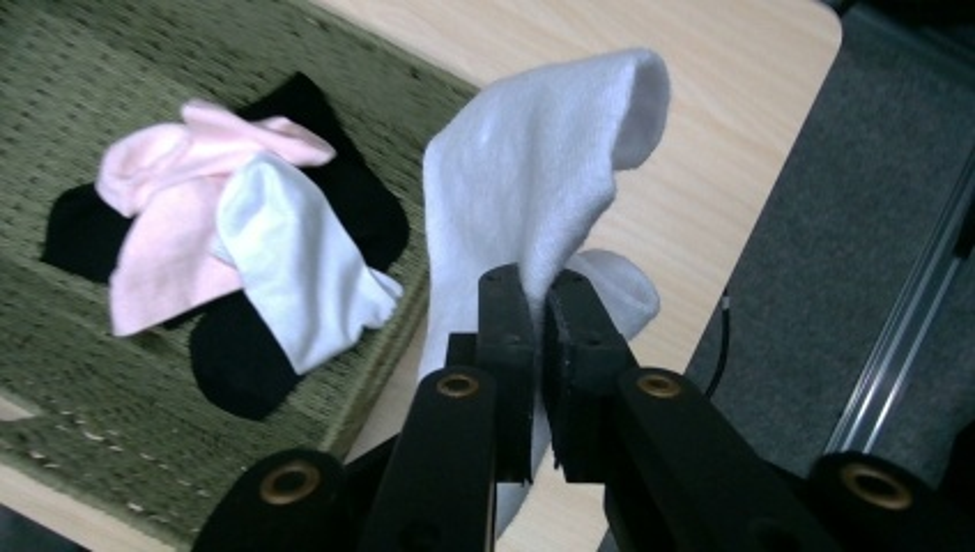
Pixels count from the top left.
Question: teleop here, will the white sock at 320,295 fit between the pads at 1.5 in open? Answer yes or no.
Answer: No.

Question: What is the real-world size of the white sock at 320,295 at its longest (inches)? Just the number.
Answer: 5.1

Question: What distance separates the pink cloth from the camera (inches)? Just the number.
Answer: 13.1

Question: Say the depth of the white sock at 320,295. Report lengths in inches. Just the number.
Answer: 12.6

